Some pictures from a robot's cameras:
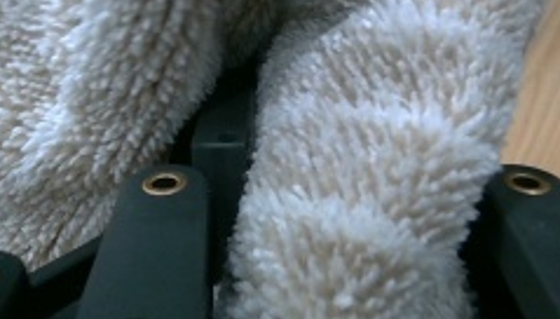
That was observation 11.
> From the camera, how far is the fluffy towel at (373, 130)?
72mm
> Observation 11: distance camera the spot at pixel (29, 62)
87mm
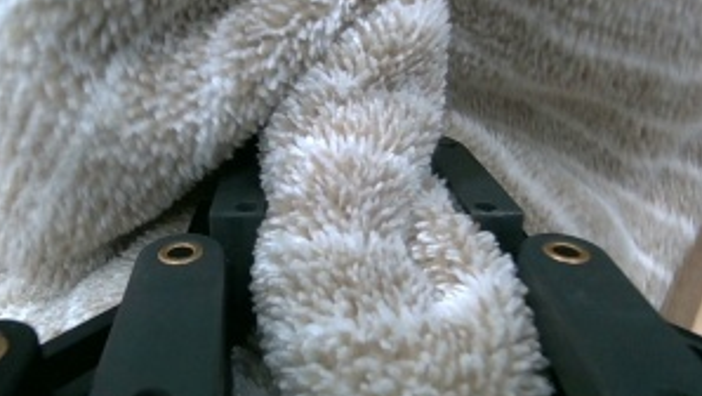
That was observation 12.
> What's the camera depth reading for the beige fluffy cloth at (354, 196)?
74mm
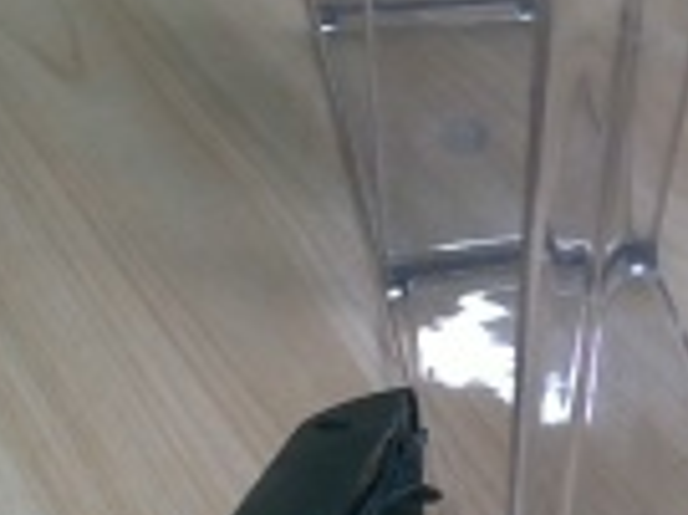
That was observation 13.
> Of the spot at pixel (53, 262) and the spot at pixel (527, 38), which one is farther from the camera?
the spot at pixel (527, 38)
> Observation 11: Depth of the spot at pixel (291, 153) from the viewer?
74mm
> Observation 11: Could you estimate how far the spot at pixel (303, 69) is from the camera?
79mm
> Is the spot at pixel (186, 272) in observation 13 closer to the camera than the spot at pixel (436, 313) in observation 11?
no
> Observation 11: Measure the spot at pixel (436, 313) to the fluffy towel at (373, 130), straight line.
26mm
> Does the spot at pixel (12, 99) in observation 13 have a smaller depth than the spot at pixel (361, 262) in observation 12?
no
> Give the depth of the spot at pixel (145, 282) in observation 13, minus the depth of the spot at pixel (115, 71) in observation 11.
111mm
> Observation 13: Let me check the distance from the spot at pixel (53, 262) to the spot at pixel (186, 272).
21mm
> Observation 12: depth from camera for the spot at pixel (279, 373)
64mm
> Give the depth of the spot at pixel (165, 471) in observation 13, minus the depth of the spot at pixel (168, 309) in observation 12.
103mm
